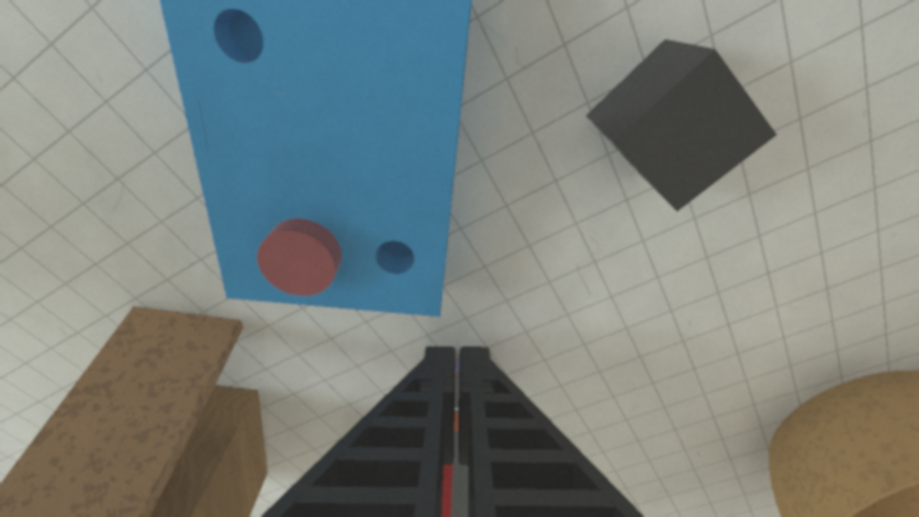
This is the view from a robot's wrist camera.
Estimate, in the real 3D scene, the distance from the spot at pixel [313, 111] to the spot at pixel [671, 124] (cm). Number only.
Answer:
9.0
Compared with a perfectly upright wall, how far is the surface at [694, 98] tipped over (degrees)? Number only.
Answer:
90
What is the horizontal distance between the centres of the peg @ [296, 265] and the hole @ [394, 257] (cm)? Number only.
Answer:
2.8
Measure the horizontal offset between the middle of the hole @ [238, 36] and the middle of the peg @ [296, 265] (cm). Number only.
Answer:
6.0
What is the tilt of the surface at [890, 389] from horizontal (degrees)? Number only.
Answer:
68
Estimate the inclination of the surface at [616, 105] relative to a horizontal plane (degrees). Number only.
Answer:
90
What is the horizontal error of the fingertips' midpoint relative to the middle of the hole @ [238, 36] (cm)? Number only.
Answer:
9.2
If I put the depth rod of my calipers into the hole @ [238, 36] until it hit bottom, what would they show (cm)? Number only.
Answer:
0.8
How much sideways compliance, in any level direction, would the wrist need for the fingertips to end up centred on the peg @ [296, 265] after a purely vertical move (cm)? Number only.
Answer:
5.1
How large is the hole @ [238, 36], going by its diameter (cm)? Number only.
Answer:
1.2
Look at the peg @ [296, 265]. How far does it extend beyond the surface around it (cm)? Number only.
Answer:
0.8
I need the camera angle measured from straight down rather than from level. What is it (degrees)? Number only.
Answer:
31
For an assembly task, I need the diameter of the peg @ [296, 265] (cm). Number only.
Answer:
2.3
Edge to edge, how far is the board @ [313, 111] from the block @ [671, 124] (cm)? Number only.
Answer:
3.8
